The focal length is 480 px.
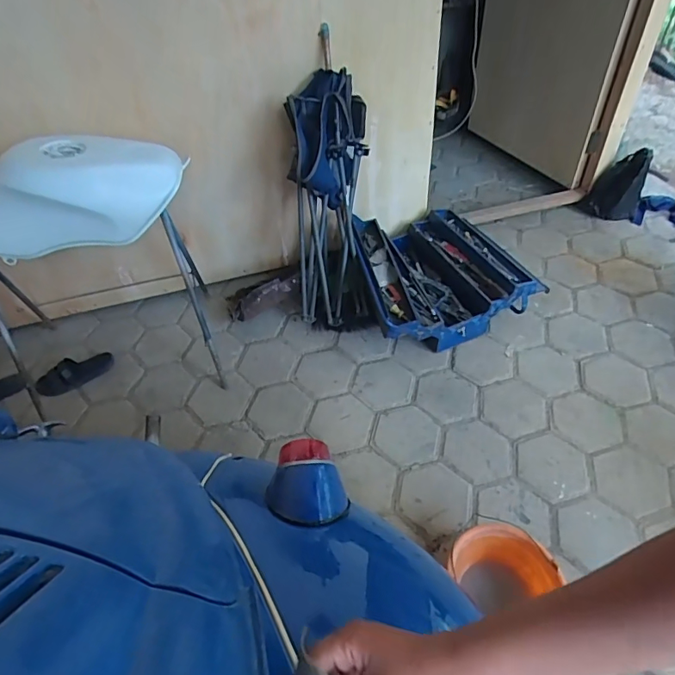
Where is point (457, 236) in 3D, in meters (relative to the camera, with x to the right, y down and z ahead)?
(0.450, -0.379, 1.814)

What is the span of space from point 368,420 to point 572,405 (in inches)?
24.78

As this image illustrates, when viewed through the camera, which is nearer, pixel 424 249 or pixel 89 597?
pixel 89 597

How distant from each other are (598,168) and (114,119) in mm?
1947

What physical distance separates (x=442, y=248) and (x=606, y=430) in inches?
32.71

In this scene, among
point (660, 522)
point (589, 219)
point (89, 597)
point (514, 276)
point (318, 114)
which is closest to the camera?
point (89, 597)

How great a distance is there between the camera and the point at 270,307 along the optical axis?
68.66 inches

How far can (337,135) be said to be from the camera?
1.464 metres

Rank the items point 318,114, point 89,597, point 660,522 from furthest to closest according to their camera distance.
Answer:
point 318,114 > point 660,522 > point 89,597

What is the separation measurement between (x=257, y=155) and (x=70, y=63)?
1.924 feet

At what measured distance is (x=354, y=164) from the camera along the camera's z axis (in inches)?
60.92

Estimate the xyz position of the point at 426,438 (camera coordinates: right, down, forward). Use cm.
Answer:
(26.0, 29.5, 141.1)

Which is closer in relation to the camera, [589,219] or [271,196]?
[271,196]

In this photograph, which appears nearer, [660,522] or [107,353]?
[660,522]

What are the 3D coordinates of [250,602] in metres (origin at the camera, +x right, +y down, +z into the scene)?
(-0.081, 0.247, 0.451)

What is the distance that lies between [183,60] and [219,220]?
54.5 centimetres

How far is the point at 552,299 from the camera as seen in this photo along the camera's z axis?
1.746 metres

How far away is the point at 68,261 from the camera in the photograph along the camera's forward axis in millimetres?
1720

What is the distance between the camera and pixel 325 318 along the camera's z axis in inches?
67.56

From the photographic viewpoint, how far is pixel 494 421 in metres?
1.440

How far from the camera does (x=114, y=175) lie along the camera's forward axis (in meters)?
1.277

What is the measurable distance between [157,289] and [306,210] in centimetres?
72.5

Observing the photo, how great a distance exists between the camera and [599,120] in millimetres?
1941
